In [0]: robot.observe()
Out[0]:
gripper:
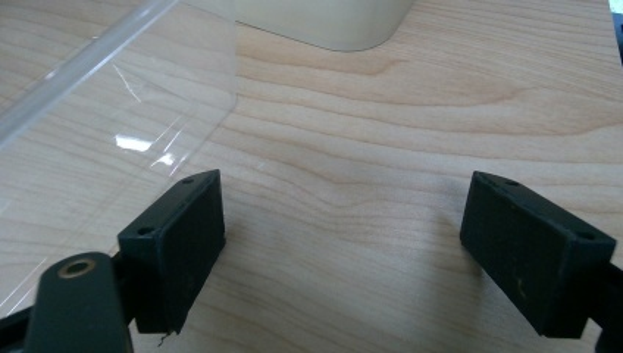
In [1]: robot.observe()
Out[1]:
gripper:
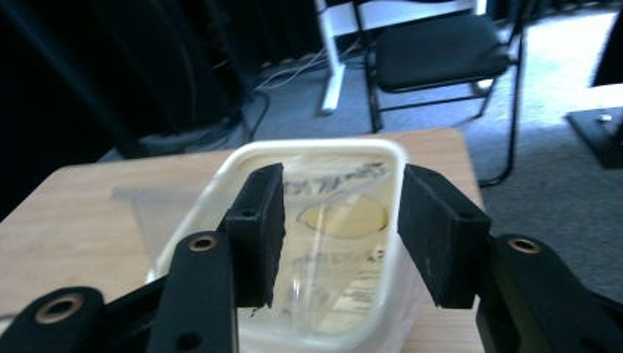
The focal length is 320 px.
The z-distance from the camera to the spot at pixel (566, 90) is 134 cm.
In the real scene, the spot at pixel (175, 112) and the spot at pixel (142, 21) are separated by 43 cm, point to point.
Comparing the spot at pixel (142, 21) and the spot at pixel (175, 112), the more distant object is the spot at pixel (175, 112).
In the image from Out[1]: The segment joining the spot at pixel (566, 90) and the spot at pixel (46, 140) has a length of 222 cm.
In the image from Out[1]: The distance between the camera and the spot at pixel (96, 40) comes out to 130 cm.
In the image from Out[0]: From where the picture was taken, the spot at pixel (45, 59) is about 14 cm away.
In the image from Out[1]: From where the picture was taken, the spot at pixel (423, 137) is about 46 cm away.
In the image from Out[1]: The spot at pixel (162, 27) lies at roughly 131 cm from the camera.
